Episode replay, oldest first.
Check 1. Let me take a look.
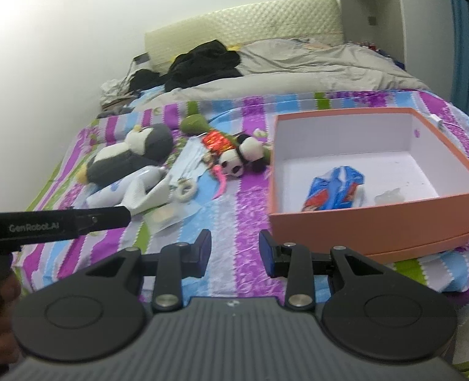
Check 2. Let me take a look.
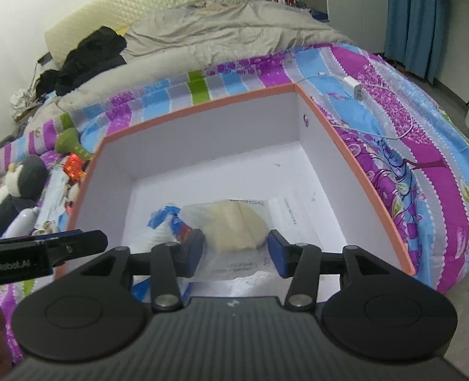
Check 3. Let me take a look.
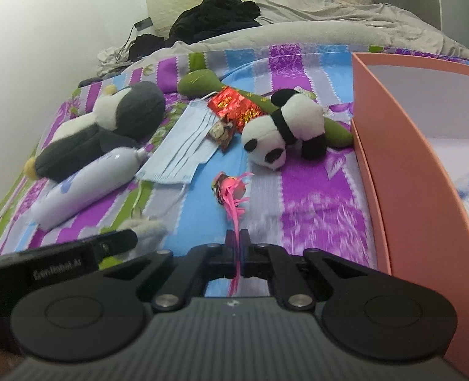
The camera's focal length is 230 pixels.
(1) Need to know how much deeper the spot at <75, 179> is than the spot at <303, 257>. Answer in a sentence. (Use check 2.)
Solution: Compared with the spot at <303, 257>, the spot at <75, 179> is farther from the lens by 36.0 centimetres.
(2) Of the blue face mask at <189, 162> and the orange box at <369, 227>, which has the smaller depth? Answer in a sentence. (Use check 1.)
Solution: Of the blue face mask at <189, 162> and the orange box at <369, 227>, the shallower in depth is the orange box.
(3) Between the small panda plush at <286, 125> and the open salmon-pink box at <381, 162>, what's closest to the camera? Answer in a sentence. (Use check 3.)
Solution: Comparing the small panda plush at <286, 125> and the open salmon-pink box at <381, 162>, the smaller distance from the camera belongs to the open salmon-pink box.
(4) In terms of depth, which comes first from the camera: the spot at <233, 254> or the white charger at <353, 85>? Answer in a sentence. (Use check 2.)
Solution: Of the spot at <233, 254> and the white charger at <353, 85>, the one in front from the camera's view is the spot at <233, 254>.
